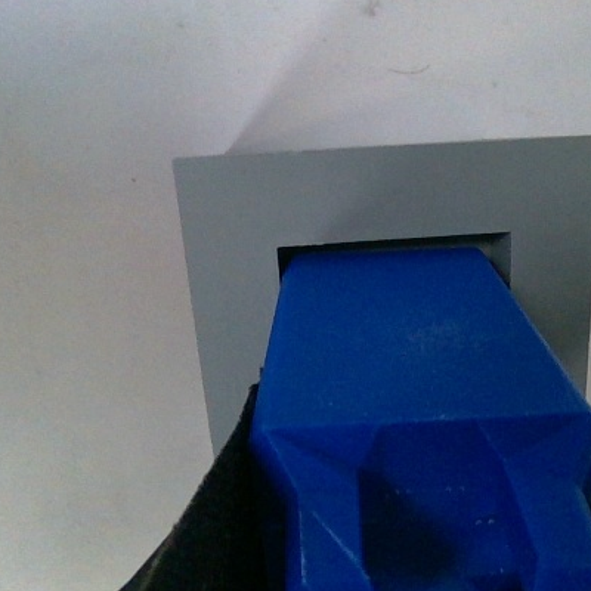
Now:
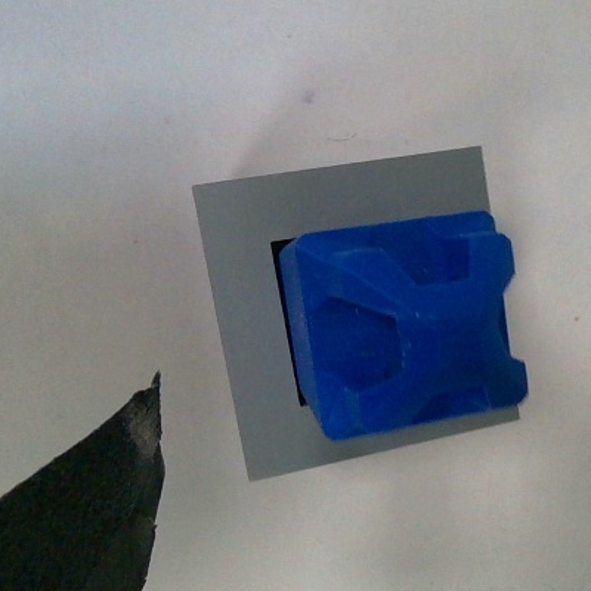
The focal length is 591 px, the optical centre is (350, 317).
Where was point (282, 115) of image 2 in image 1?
[334, 31]
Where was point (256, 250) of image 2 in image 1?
[255, 256]
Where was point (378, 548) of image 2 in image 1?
hidden
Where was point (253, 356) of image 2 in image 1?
[239, 393]
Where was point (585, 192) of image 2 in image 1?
out of view
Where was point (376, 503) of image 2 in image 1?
hidden
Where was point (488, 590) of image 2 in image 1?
out of view
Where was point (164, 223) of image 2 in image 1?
[170, 160]
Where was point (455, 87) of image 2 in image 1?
[575, 13]
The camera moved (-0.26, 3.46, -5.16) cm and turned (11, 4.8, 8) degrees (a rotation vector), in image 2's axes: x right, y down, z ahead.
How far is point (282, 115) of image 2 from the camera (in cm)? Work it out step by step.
Same point in image 1: (334, 31)
Lens distortion: small
Without the rotation = (334, 31) rotated by (-11, -4.8, -8) degrees = (257, 167)
Shift in y = 167 - 115 = 52 px
Pixels from centre = 167 - 317 = -150 px
Depth = (focal length × move down - pixels from centre × move ahead) / shift = (591 × 3.46 - (-150) × (-5.16)) / 52 = (2044.86 - 774) / 52 = 1270.86 / 52 = 24.4 cm
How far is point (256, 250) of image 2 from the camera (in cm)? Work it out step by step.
Same point in image 1: (255, 256)
Lens distortion: small
Without the rotation = (255, 256) rotated by (-11, -4.8, -8) degrees = (204, 387)
Shift in y = 387 - 250 = 137 px
Pixels from centre = 387 - 317 = 70 px
Depth = (focal length × move down - pixels from centre × move ahead) / shift = (591 × 3.46 - 70 × (-5.16)) / 137 = (2044.86 - (-361.2)) / 137 = 2406.06 / 137 = 17.6 cm
